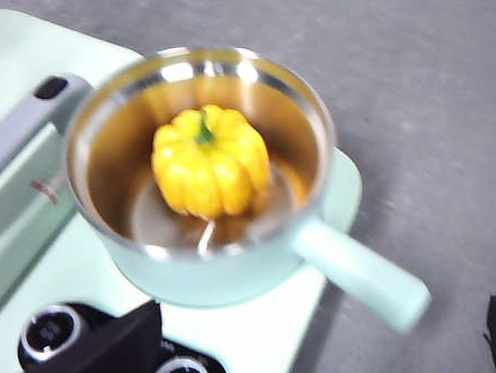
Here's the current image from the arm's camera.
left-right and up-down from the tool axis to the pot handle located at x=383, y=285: 3 cm right, 8 cm down.
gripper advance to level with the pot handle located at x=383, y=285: 14 cm.
